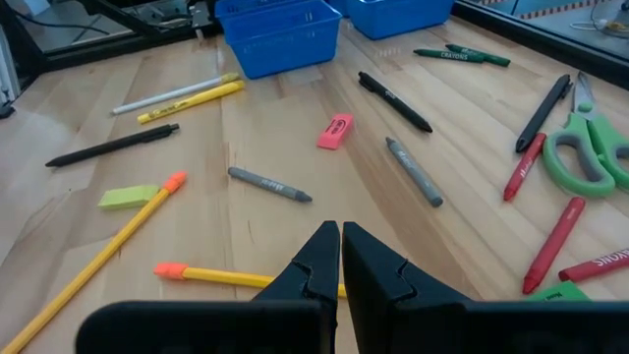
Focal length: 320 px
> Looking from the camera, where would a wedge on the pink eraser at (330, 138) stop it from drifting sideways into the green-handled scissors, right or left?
Right
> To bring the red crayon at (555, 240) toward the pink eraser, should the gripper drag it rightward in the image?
No
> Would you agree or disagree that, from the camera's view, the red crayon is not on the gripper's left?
Agree
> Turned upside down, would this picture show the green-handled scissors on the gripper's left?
Yes
